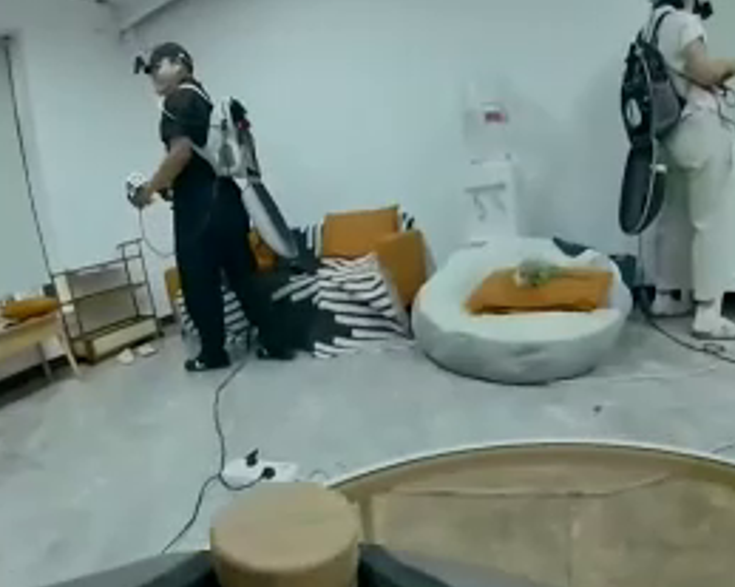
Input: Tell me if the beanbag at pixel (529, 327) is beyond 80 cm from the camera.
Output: yes
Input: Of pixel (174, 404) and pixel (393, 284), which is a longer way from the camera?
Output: pixel (393, 284)
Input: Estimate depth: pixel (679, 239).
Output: 186 cm
